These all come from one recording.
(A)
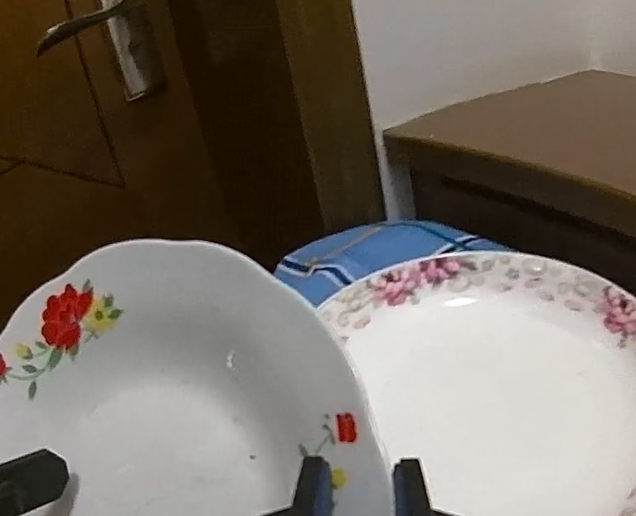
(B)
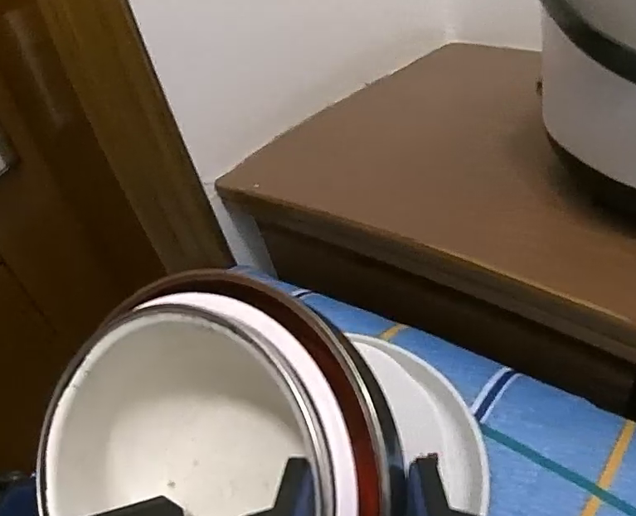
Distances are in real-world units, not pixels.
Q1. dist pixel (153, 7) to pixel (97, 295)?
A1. approx. 14.6 in

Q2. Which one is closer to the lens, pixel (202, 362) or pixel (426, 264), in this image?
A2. pixel (202, 362)

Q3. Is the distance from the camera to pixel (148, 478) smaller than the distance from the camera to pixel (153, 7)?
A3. yes

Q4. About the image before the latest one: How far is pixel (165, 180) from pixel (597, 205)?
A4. approx. 16.2 in

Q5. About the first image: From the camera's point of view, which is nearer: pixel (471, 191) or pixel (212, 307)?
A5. pixel (212, 307)

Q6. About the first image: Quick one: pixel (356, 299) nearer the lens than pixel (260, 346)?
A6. no

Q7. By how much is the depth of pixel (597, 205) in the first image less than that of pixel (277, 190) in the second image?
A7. 4.6 in

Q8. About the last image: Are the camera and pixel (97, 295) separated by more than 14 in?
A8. yes

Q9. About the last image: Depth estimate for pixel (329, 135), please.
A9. approx. 17.5 in

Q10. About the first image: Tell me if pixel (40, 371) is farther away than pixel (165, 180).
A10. no

